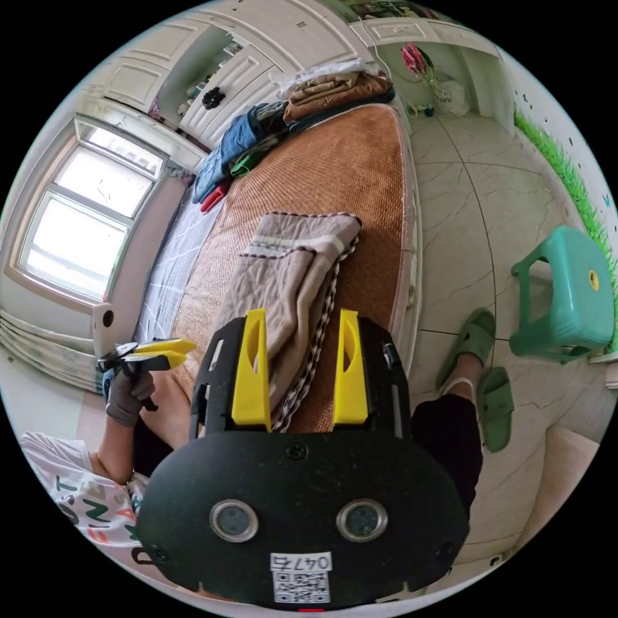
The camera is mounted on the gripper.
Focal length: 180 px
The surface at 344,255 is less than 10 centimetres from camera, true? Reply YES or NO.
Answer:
NO
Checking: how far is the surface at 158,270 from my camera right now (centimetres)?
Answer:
124.1 centimetres
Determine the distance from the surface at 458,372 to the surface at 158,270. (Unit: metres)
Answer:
2.057 metres
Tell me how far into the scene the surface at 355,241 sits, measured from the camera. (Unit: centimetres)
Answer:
21.0 centimetres
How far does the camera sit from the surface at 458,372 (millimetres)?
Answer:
414 millimetres
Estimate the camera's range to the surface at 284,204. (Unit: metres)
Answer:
0.343 metres
